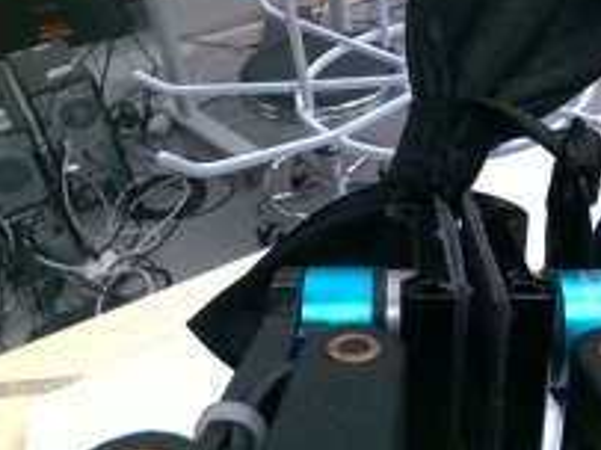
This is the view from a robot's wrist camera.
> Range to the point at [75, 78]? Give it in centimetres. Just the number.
155.3
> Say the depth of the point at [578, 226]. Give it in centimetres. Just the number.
9.4
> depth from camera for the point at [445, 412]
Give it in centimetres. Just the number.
7.8
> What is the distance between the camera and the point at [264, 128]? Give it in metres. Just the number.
1.881
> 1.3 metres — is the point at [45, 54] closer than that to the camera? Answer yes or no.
No
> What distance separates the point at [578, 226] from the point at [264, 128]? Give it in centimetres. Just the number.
181.3
